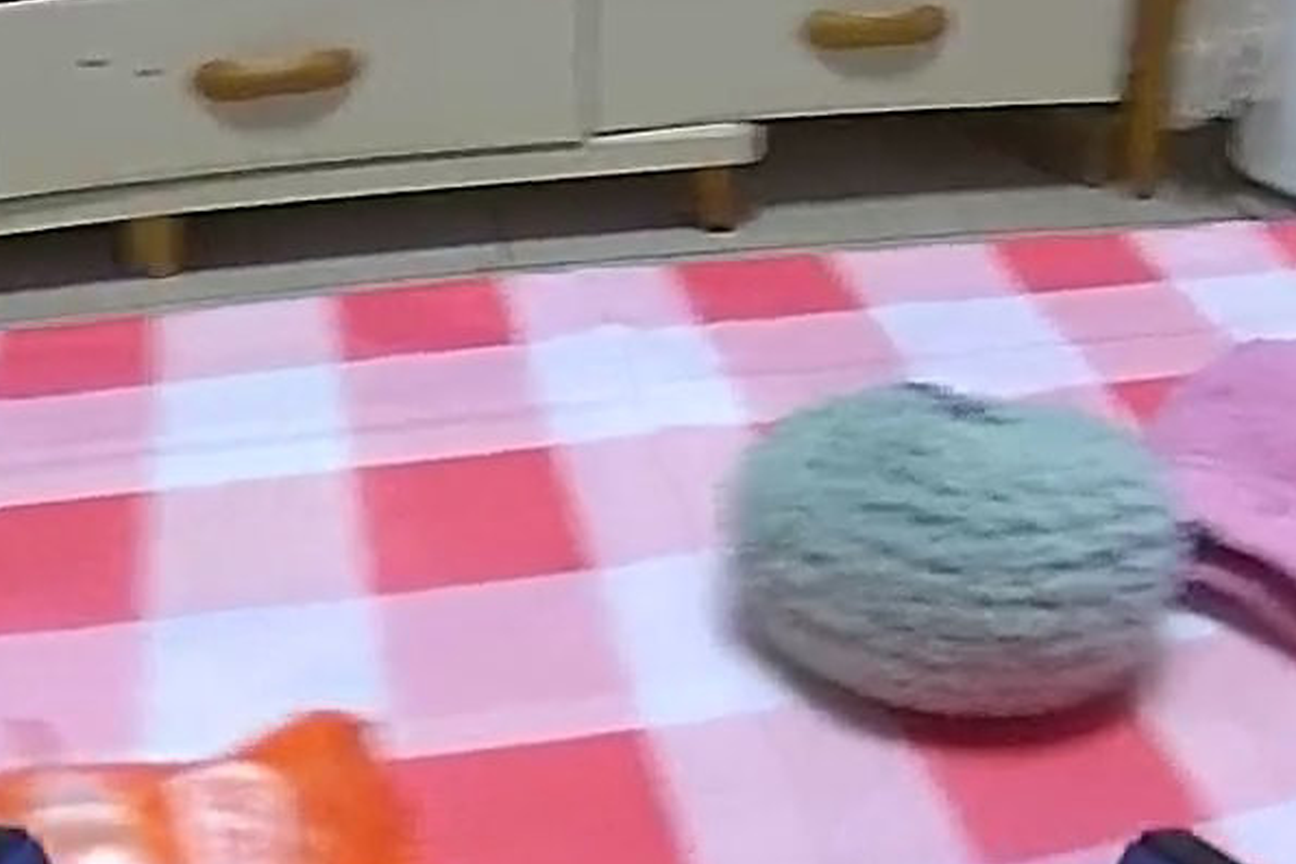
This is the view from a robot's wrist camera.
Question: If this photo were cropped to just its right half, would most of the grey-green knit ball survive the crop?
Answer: yes

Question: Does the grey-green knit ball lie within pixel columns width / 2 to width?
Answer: yes

